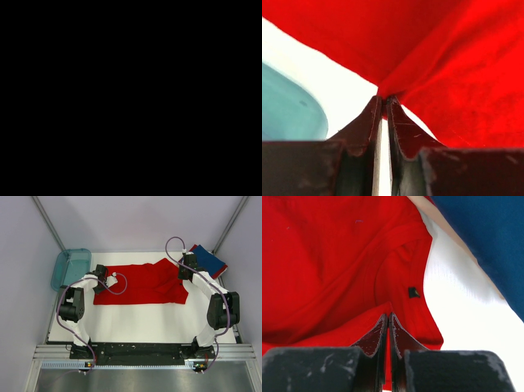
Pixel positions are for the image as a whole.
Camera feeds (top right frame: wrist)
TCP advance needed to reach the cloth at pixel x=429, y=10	0.02 meters
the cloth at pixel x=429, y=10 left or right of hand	Right
